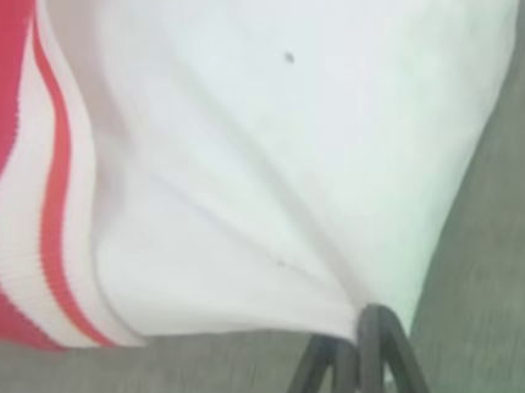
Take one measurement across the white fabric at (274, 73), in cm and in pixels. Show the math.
Physical size ≈ 10.4 cm
Endpoints: (88, 109), (513, 29)
Size in pixels = sqrt((513 - 88)^2 + (109 - 29)^2) = 432 px
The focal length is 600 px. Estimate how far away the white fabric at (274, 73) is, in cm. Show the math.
Distance = focal length * physical size / size in pixels = 600 * 10.4 / 432 = 14.4 cm
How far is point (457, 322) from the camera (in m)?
0.141
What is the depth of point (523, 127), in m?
0.153
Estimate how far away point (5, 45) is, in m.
0.154
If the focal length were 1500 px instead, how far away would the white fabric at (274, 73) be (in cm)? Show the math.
Distance = focal length * physical size / size in pixels = 1500 * 10.4 / 432 = 36.1 cm
